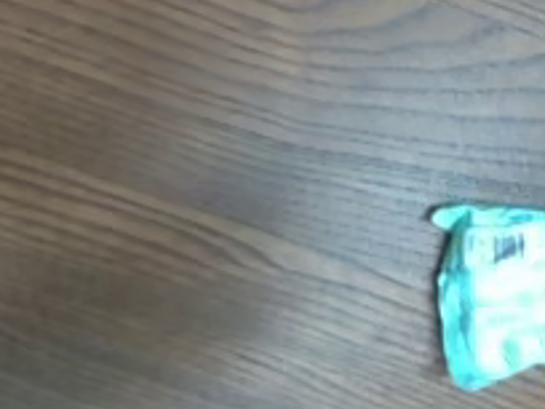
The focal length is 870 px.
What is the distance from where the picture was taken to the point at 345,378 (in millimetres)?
393

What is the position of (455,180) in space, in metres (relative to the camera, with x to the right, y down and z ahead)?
(0.083, -0.011, 0.393)

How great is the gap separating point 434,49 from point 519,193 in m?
0.076

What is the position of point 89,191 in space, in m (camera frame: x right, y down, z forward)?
(-0.080, -0.006, 0.385)

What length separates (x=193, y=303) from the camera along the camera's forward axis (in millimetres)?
388

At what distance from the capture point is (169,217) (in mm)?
387

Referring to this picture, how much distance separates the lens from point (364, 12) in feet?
1.275

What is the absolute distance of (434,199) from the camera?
1.287 ft

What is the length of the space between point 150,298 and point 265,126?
0.301 ft

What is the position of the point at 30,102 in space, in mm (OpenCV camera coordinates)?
(-105, -44, 382)

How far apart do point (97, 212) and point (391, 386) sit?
154mm

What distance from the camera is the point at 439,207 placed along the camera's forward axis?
0.392 meters

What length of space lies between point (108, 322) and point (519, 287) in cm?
18.1

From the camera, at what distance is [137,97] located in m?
0.384

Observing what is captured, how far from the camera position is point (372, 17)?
38.9 centimetres

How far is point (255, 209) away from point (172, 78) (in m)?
0.068

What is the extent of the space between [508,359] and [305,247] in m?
0.102

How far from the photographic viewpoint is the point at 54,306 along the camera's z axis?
385mm
